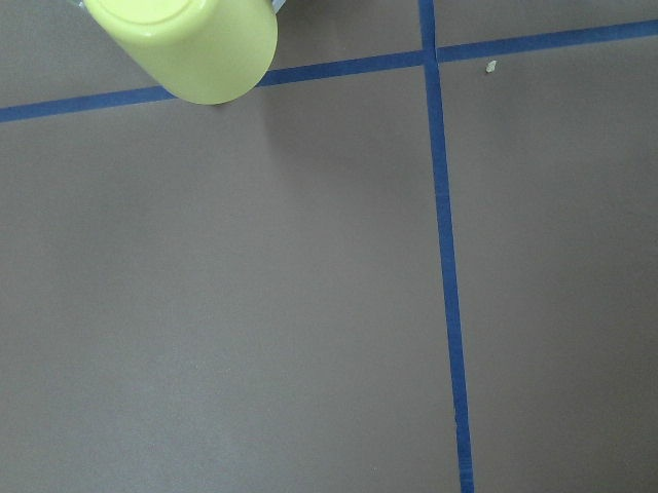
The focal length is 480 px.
Query: From where this photo was taken, how far away is the spot at pixel (559,81)? Use cm. Leave out the unit.
Result: 31.8
Query: Let me know the depth of the spot at pixel (372,408). Use cm. Leave out the unit.
Result: 35.5
Query: Work out how far the spot at pixel (559,81) is from the spot at pixel (372,408). Use cm. Leave out the unit.
Result: 26.3
